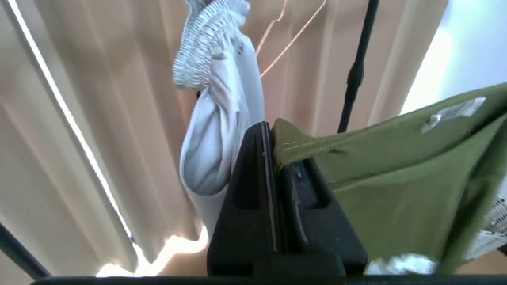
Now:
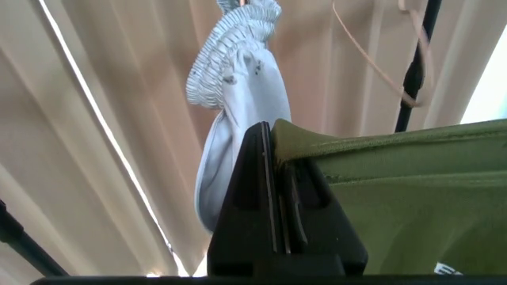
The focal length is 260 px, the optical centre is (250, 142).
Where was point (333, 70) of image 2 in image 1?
[291, 65]
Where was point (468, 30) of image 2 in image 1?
[405, 39]
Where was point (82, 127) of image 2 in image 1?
[39, 107]
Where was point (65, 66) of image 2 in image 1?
[20, 41]
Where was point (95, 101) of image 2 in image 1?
[54, 81]
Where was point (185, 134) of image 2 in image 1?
[149, 118]
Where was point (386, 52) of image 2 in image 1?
[338, 52]
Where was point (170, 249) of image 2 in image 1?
[130, 238]
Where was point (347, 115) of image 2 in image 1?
[303, 108]
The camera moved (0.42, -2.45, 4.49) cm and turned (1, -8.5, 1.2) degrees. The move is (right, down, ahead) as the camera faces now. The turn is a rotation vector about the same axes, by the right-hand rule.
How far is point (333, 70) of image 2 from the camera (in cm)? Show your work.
Match in image 1: (291, 65)
Lens distortion: small
Without the rotation = (291, 65) rotated by (-1, 8.5, -1.2) degrees = (330, 66)
Disparity in y = 66 - 70 = -4 px, too small to triangulate
Estimated depth ≈ 75.3 cm
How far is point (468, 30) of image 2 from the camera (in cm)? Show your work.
Match in image 1: (405, 39)
Lens distortion: small
Without the rotation = (405, 39) rotated by (-1, 8.5, -1.2) degrees = (459, 29)
Disparity in x = 459 - 468 = -9 px, too small to triangulate
Estimated depth ≈ 82.9 cm
